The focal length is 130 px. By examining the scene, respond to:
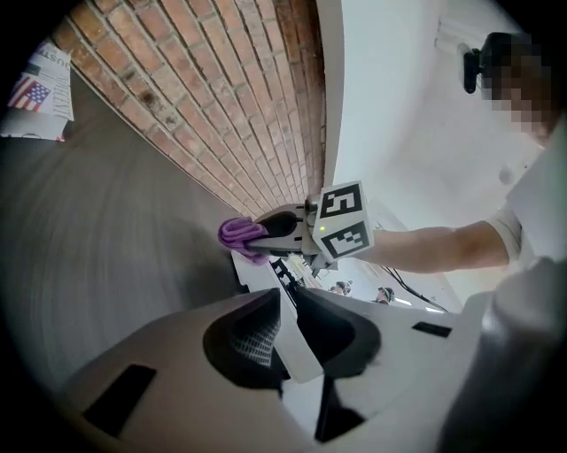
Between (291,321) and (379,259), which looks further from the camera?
(379,259)

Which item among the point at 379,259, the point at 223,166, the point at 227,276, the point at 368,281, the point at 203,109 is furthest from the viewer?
the point at 368,281

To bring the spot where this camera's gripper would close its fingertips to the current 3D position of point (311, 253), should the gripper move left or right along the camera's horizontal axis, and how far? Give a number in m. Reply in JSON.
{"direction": "right", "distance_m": 0.026}

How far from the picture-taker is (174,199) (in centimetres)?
26.0

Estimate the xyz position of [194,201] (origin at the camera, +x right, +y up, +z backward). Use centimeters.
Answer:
(-27.4, 6.7, -35.8)

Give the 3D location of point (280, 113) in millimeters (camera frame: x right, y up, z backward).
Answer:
(-20, 459, -468)

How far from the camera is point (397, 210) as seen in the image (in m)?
1.471

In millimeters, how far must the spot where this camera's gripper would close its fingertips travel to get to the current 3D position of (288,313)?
142

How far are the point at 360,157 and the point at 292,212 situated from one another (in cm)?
105.0

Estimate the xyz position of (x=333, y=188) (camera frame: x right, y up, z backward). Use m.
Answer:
(0.070, 0.052, -0.185)

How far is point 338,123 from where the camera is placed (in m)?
0.528

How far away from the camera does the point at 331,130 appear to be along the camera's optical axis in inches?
23.70

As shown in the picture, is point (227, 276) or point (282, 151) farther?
point (282, 151)

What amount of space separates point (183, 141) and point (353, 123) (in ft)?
2.515

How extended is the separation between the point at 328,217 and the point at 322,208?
0.020 metres

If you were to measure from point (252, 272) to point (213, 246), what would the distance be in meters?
0.115

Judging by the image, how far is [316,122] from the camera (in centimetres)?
60.8

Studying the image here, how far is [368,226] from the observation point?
0.450 feet

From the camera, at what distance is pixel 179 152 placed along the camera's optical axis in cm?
34.9

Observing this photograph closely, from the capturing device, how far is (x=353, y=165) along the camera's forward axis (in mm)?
972

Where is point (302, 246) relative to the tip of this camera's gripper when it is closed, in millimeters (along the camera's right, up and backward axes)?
(16, 22, -72)

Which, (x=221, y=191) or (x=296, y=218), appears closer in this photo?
(x=296, y=218)

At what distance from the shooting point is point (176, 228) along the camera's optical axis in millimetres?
216

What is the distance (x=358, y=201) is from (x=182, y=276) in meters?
0.260

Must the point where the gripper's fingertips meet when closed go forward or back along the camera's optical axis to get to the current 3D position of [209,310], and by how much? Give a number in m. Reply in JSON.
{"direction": "back", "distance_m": 0.053}

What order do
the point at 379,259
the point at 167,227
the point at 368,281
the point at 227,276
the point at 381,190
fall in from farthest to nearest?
the point at 368,281
the point at 381,190
the point at 227,276
the point at 379,259
the point at 167,227

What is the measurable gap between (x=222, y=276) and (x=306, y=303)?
0.221 metres
